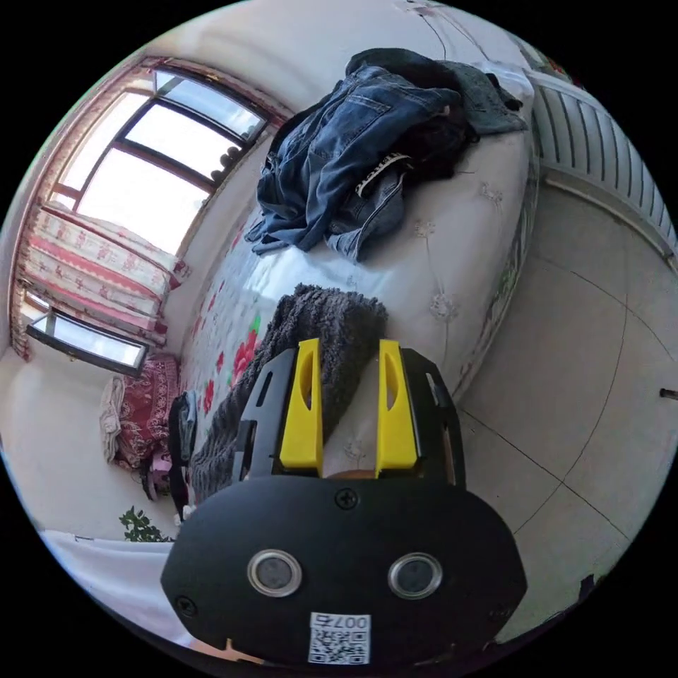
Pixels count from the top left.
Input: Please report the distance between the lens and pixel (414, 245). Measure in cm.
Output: approximately 22 cm
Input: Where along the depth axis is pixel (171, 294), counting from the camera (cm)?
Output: approximately 134 cm
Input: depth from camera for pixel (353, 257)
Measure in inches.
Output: approximately 10 in
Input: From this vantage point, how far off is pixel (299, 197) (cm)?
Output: approximately 36 cm
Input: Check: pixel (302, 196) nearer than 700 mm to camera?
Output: yes
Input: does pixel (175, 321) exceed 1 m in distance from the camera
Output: yes
